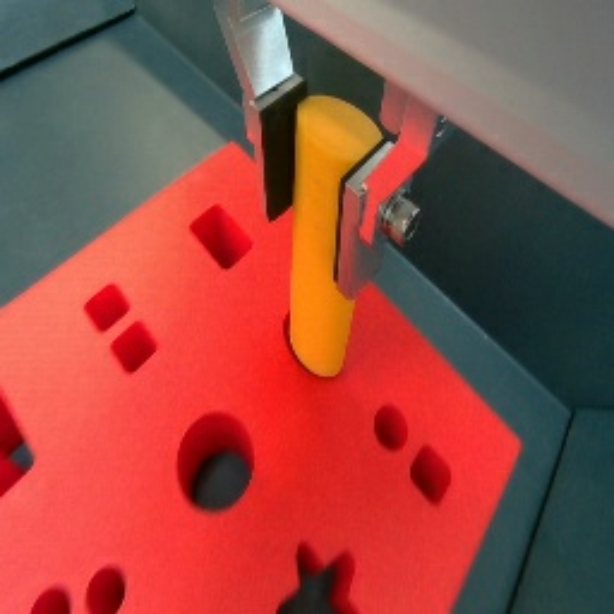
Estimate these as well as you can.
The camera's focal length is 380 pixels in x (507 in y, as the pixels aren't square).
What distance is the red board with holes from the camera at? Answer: 175 millimeters
